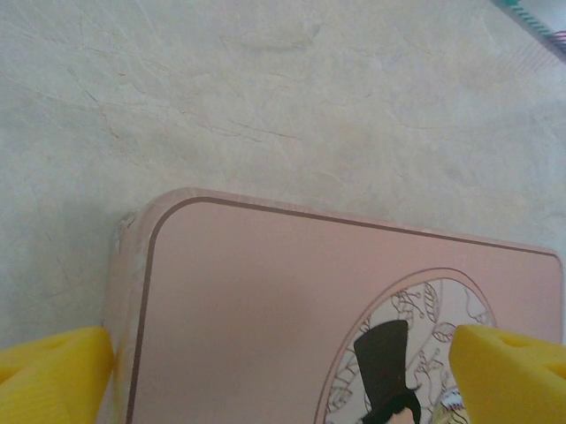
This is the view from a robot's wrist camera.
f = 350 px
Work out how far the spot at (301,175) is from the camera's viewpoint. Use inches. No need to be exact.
around 9 in
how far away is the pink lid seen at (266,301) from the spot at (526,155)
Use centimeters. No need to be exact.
around 38 cm
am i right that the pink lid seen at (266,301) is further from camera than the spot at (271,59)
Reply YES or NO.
NO
